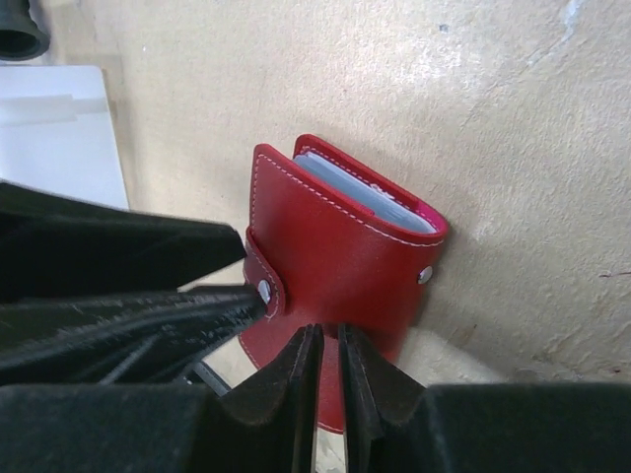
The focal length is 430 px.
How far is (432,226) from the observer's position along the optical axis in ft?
0.44

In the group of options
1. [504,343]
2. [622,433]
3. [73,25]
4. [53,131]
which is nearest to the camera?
[622,433]

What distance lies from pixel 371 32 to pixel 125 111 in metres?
0.23

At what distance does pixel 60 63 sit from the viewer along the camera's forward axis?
0.39m

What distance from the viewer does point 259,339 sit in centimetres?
19.1

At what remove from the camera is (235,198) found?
0.23 meters

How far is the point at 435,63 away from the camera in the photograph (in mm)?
124

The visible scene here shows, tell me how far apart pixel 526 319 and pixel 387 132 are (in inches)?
2.90

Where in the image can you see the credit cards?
(353, 192)

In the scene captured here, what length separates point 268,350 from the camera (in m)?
0.19

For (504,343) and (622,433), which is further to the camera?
(504,343)

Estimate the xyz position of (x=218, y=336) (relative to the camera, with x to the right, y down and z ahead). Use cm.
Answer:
(-3.2, 3.3, 14.3)

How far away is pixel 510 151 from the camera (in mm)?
114

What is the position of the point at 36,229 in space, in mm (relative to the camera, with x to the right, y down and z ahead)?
(-82, -2, 129)

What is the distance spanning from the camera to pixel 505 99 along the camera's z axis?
112 mm

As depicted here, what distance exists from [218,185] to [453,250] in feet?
0.47

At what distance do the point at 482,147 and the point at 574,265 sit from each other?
40 millimetres

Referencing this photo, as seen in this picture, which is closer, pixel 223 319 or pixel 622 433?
pixel 622 433
